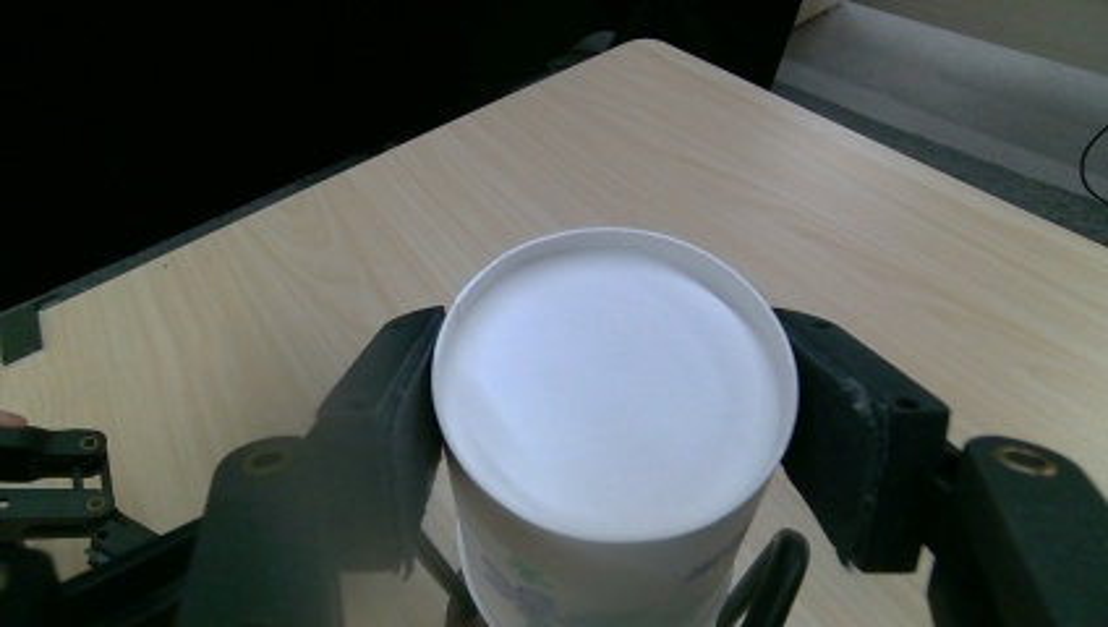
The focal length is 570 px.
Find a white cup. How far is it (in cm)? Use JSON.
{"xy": [612, 372], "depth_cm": 8.2}
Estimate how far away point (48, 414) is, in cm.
30.3
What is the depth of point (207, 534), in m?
0.055
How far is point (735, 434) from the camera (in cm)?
7.6
